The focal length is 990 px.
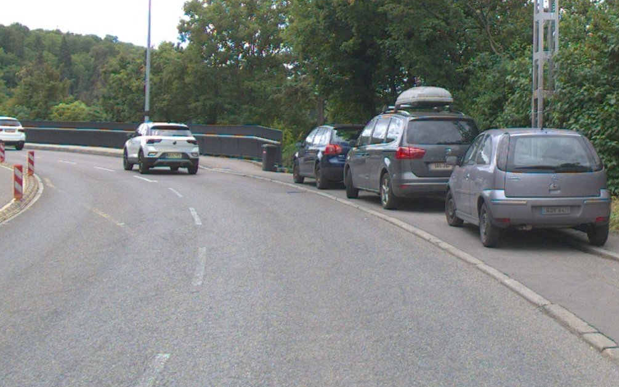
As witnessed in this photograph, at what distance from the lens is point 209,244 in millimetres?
13270

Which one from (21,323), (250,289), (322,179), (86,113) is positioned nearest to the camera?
(21,323)

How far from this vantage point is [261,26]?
51.4 m

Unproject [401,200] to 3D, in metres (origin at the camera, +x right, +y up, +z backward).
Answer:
(1.65, -0.13, -17.81)

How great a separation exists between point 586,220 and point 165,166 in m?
20.8

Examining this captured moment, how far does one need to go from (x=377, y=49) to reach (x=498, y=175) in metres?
15.5

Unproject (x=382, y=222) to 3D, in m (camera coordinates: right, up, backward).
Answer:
(1.16, -0.44, -15.80)

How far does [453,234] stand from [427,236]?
34 centimetres

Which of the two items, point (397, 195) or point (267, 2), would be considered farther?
point (267, 2)

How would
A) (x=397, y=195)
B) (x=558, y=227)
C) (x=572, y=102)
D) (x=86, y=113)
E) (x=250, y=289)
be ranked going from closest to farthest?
(x=250, y=289) < (x=558, y=227) < (x=572, y=102) < (x=397, y=195) < (x=86, y=113)

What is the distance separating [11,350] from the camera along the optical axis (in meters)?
7.37

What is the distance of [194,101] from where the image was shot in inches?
2102

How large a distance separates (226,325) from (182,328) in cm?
34

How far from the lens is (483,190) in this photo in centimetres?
1259

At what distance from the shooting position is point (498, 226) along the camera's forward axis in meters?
12.1

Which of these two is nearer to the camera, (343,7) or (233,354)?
(233,354)

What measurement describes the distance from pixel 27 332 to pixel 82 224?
8444mm

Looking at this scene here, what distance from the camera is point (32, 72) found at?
2757 inches

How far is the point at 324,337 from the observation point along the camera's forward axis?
742cm

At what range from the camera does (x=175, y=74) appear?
2122 inches

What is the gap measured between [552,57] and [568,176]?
515 centimetres

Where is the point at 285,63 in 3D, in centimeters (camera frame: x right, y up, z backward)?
(-123, 631, -5093)
